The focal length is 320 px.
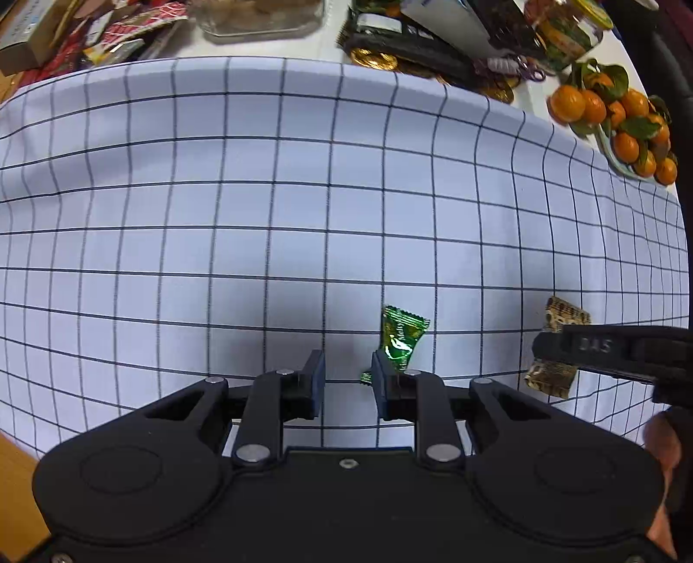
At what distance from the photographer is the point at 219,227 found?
0.213m

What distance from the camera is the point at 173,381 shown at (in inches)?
7.82

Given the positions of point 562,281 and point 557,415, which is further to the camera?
point 562,281

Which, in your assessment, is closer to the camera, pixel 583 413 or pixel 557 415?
pixel 557 415

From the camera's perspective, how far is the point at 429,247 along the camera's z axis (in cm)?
23.4

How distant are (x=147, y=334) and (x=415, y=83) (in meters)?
0.267

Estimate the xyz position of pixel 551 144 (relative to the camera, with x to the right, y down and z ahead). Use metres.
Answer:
(0.193, -0.132, 0.248)

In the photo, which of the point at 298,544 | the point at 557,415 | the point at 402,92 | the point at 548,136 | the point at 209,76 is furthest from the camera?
the point at 548,136

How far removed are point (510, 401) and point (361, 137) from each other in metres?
0.210

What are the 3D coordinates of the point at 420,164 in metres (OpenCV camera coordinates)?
(0.055, -0.092, 0.239)

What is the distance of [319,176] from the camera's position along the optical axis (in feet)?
0.743

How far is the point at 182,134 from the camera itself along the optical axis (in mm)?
201

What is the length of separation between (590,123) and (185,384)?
1.532 feet

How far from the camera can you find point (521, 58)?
191mm

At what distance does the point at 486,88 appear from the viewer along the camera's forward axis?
0.799 ft

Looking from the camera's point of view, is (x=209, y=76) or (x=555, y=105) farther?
(x=555, y=105)

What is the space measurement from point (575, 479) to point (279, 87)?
249 millimetres

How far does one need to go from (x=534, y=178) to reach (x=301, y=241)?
0.220 m

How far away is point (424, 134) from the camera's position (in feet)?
0.768

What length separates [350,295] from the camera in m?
0.223

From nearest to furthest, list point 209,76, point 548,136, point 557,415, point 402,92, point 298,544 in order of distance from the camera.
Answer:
point 298,544 → point 557,415 → point 209,76 → point 402,92 → point 548,136

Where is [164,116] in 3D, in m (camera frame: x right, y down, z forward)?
(-0.138, -0.123, 0.188)

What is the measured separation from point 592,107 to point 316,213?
1.083 ft
